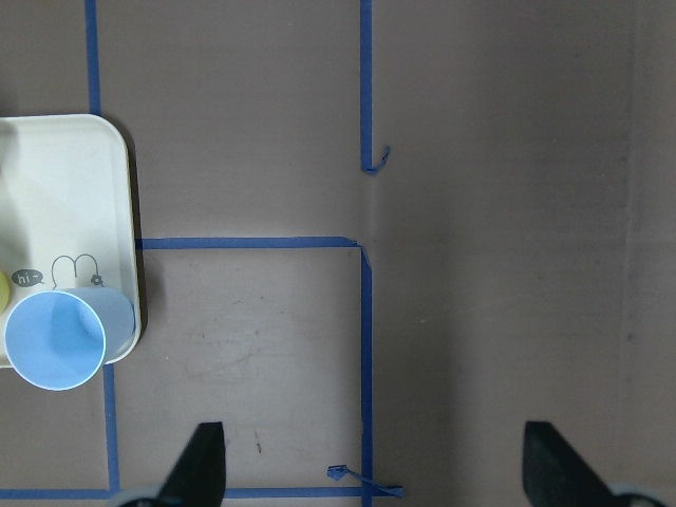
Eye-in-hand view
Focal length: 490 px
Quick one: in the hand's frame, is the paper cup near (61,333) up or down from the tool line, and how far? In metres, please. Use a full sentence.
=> For the arm to point straight at the paper cup near (61,333), its up/down shift in the gripper's own frame is 0.040 metres down.
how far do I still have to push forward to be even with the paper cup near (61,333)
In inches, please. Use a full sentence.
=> To be level with the paper cup near (61,333), the gripper must still advance 10.2 inches.
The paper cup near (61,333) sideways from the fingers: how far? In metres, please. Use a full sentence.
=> The side-to-side move that centers the gripper on the paper cup near (61,333) is 0.257 metres to the left.
